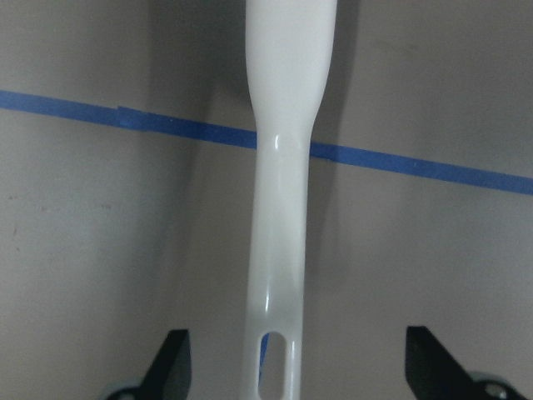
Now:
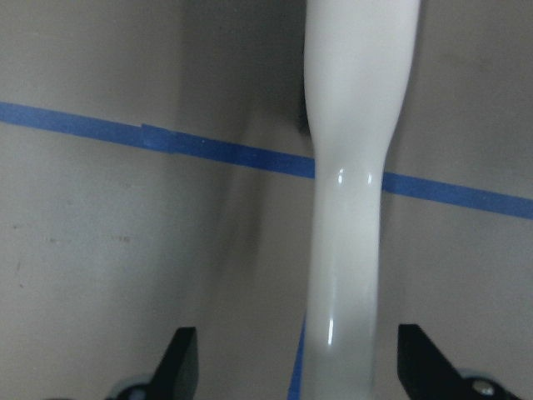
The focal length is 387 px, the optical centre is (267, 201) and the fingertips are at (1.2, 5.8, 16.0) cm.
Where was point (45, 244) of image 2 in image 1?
[37, 212]
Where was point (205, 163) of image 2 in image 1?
[174, 139]
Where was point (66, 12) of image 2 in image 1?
[48, 9]
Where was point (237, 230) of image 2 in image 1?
[203, 196]
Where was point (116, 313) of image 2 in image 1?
[101, 271]
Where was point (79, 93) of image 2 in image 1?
[62, 81]
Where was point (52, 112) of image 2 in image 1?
[40, 97]
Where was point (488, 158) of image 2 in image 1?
[417, 130]
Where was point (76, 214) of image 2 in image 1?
[63, 186]
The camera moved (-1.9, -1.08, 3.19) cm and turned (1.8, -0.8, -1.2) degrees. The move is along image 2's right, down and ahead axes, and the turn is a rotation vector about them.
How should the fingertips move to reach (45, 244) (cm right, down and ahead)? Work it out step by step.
In image 1: (37, 212)
Lens distortion: small
Corrected for the turn = (37, 212) rotated by (-1.8, 0.8, 1.2) degrees = (44, 219)
Disparity in y = 219 − 244 = -25 px
Pixels from centre = 219 − 201 = 18 px
Depth = (focal length × move down − pixels from centre × move ahead) ÷ disparity = (387 × (-1.08) − 18 × 3.19) ÷ (-25) = (-417.96 − 57.42) ÷ (-25) = -475.38 ÷ (-25) = 19.0 cm
Right of the camera = (x − centre x) × depth ÷ focal length = (45 − 267) × 19.0 ÷ 387 = -10.9 cm
Down from the camera = (y − centre y) × depth ÷ focal length = (244 − 201) × 19.0 ÷ 387 = 2.1 cm
From the fingertips = (right, down, depth) − fingertips = (-10.9, 2.1, 19.0) − (1.2, 5.8, 16.0) = (-12.1, -3.7, 3.0) cm
Would the fingertips close on that exact spot? no
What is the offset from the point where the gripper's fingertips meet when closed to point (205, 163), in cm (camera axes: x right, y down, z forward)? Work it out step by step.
In image 1: (174, 139)
Lens distortion: small
Corrected for the turn = (174, 139) rotated by (-1.8, 0.8, 1.2) degrees = (181, 150)
Disparity in x = 181 − 205 = -24 px
Pixels from centre = 181 − 267 = -86 px
Depth = (focal length × move right − pixels from centre × move ahead) ÷ disparity = (387 × (-1.9) − (-86) × 3.19) ÷ (-24) = (-735.3 − (-274.34)) ÷ (-24) = -460.96 ÷ (-24) = 19.2 cm
Right of the camera = (x − centre x) × depth ÷ focal length = (205 − 267) × 19.2 ÷ 387 = -3.1 cm
Down from the camera = (y − centre y) × depth ÷ focal length = (163 − 201) × 19.2 ÷ 387 = -1.9 cm
From the fingertips = (right, down, depth) − fingertips = (-3.1, -1.9, 19.2) − (1.2, 5.8, 16.0) = (-4.3, -7.7, 3.2) cm
Would the fingertips close on that exact spot? no
